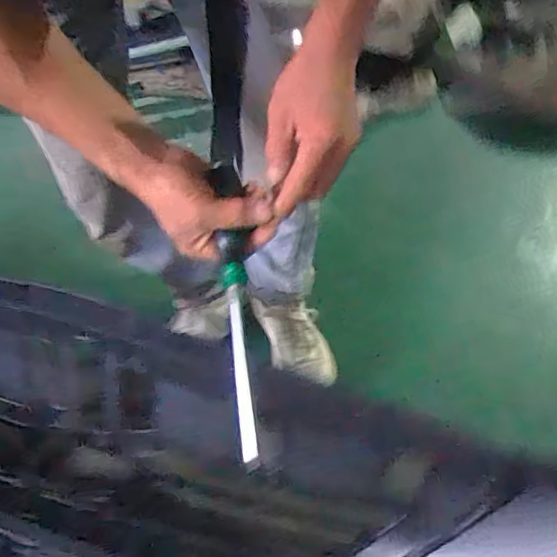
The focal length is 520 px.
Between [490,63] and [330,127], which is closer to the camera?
[330,127]

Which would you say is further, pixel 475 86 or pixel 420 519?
pixel 475 86

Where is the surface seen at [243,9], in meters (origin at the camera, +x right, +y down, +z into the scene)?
(-0.036, -0.273, 0.528)

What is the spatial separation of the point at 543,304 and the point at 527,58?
710 mm

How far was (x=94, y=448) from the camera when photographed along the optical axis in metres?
0.91

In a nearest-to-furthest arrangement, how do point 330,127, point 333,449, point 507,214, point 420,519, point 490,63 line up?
point 330,127 → point 420,519 → point 333,449 → point 507,214 → point 490,63

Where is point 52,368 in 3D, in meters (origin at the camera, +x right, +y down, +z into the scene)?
(-0.390, 0.156, 0.894)

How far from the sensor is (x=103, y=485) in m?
0.88

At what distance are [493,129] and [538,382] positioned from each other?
0.70 metres

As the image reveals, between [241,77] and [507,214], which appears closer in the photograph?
[241,77]

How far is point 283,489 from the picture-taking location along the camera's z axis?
2.762ft

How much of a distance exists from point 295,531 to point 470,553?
0.25 meters

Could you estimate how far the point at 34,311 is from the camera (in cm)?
91.8

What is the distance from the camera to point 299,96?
0.43 metres

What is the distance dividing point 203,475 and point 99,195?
489 millimetres

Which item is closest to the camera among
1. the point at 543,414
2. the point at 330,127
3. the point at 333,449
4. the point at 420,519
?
the point at 330,127

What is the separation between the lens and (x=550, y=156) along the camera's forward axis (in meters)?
1.33

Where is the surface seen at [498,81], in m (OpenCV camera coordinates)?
(0.609, -0.545, 1.438)

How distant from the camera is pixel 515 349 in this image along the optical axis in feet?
3.70

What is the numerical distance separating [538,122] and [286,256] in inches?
37.54

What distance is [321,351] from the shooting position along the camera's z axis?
0.95 metres

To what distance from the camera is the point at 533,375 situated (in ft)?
3.62

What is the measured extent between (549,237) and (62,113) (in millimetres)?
1131
